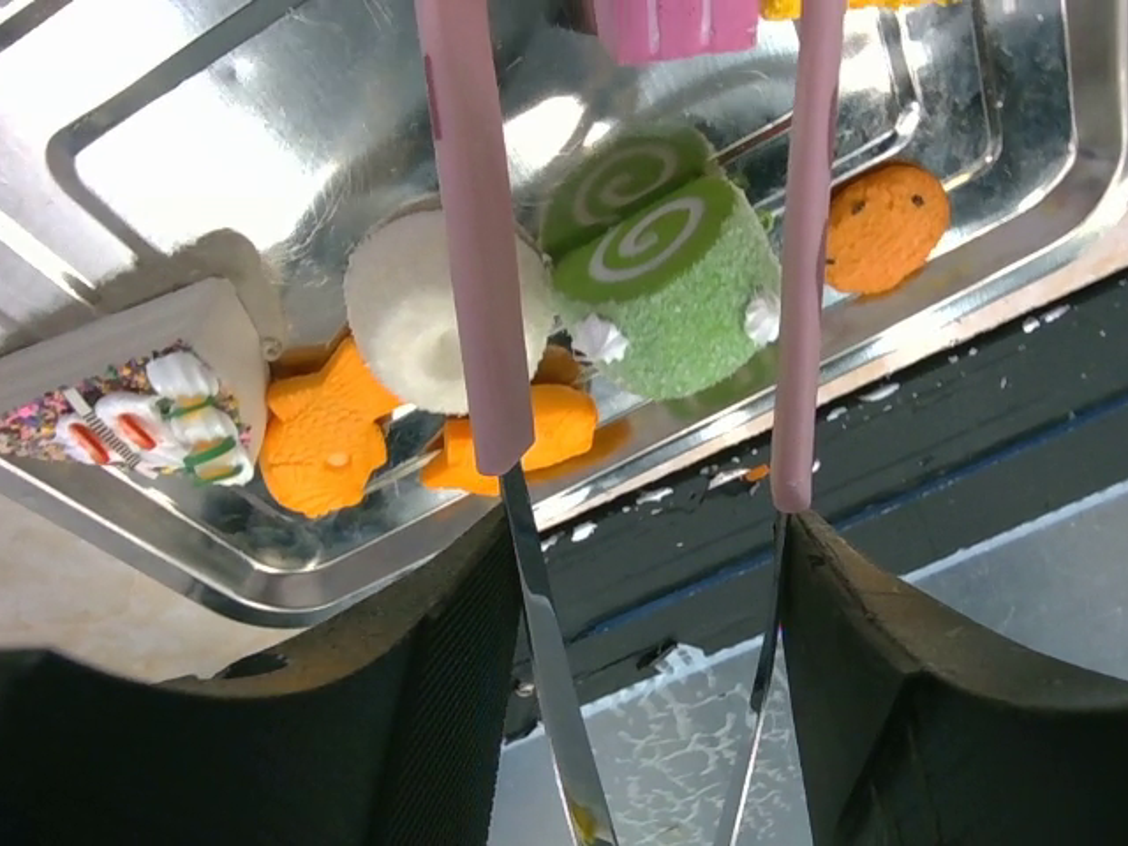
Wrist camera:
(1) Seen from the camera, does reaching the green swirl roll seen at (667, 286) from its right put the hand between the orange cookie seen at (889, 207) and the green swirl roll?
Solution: Yes.
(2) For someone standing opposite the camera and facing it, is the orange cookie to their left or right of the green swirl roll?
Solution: Left.
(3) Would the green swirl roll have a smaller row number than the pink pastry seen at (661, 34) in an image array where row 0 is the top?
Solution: No.
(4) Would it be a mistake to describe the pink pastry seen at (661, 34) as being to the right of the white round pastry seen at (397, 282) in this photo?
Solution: No.
